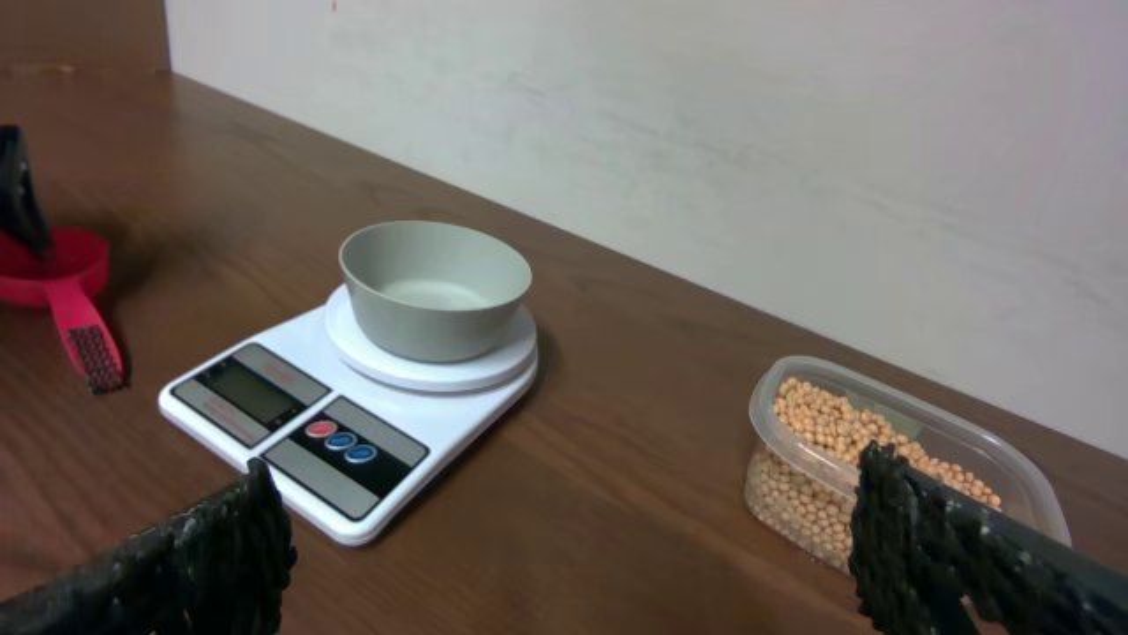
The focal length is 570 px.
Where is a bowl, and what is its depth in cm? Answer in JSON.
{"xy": [436, 279], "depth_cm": 41.5}
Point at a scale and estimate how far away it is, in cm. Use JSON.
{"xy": [358, 417], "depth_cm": 32.1}
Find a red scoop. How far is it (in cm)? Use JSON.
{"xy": [57, 283], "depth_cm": 35.4}
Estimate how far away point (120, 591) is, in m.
0.065
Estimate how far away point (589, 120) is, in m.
0.632
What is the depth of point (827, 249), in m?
0.575
